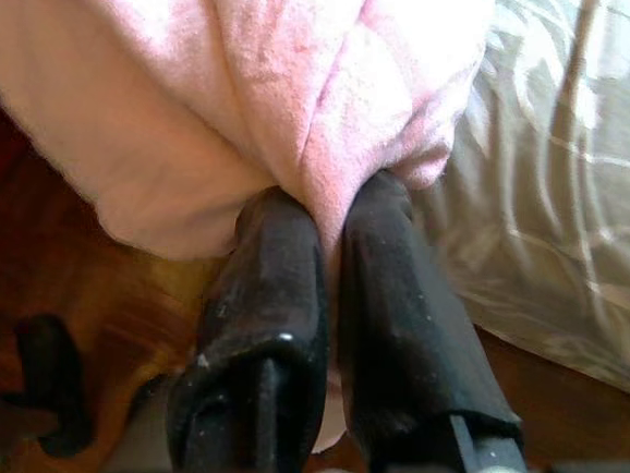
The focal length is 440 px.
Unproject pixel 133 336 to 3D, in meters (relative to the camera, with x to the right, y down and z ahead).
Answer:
(-0.276, 0.151, 0.646)

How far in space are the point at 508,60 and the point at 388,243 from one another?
0.227m

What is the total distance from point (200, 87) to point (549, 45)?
23.8cm

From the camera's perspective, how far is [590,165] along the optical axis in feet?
0.812

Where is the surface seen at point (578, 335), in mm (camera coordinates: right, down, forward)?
(182, 69, 303)

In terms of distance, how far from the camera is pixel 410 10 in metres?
0.081

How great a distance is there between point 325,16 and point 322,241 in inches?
1.42

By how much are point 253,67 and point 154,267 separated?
2.075 ft

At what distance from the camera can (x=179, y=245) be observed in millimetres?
109

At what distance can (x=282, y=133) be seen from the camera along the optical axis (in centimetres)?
6.8

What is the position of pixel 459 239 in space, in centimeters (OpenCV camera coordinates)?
(8.7, 0.2, 26.6)

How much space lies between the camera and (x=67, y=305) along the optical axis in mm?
643

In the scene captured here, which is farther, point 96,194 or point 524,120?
point 524,120

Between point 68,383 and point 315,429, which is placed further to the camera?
point 68,383

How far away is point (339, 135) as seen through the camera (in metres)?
0.068

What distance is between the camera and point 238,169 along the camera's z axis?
3.34 inches

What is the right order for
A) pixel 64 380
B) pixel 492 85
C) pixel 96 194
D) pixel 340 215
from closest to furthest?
1. pixel 340 215
2. pixel 96 194
3. pixel 492 85
4. pixel 64 380

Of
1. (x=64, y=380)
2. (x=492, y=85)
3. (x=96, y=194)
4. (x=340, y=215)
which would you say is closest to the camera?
(x=340, y=215)

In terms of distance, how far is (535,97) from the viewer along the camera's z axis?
243 mm

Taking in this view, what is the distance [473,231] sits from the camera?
26.2cm
